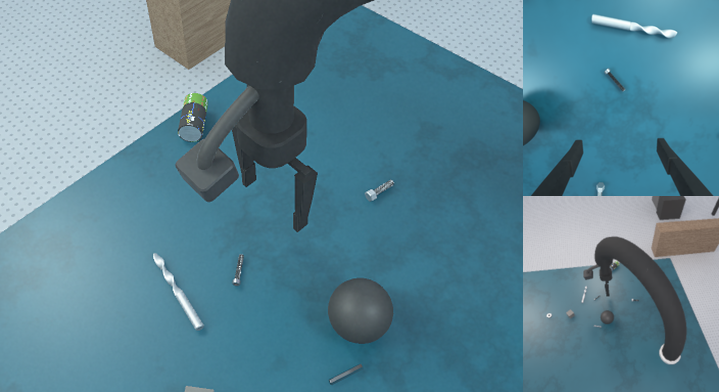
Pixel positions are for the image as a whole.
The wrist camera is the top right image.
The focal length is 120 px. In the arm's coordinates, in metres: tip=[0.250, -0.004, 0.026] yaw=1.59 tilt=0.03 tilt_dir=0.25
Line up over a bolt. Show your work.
Bolt: at (614, 79)
Going straight down, the gripper lands at: (619, 117)
Gap right in the image ≈ -0.006 m
Gap up in the image ≈ 0.061 m
Image right, in the arm's axes = (cos(yaw), sin(yaw)) = (cos(1.59), sin(1.59)) = (-0.019, 1.000)
Image up, in the arm's axes = (-sin(yaw), cos(yaw)) = (-1.000, -0.019)
Move = gap right × image right + gap up × image up = -0.006 × (-0.019, 1.000) + 0.061 × (-1.000, -0.019) = (-0.061, -0.007) m
Target = tip + move = (0.250, -0.004) + (-0.061, -0.007) = (0.189, -0.011) m
Distance to move = √((-0.061)² + (-0.007)²) = 0.061 m
Lined up to begin with (within 0.02 m)? 0.061 ≥ 0.02, so no
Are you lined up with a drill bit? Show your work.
Drill bit: at (631, 26)
Going straight down, the gripper lands at: (619, 117)
Gap right in the image ≈ 0.016 m
Gap up in the image ≈ 0.128 m
Image right, in the arm's axes = (cos(yaw), sin(yaw)) = (cos(1.59), sin(1.59)) = (-0.019, 1.000)
Image up, in the arm's axes = (-sin(yaw), cos(yaw)) = (-1.000, -0.019)
Move = gap right × image right + gap up × image up = 0.016 × (-0.019, 1.000) + 0.128 × (-1.000, -0.019) = (-0.128, 0.014) m
Target = tip + move = (0.250, -0.004) + (-0.128, 0.014) = (0.122, 0.010) m
Distance to move = √((-0.128)² + 0.014²) = 0.129 m
Lined up (within 0.02 m)? 0.129 ≥ 0.02, so no
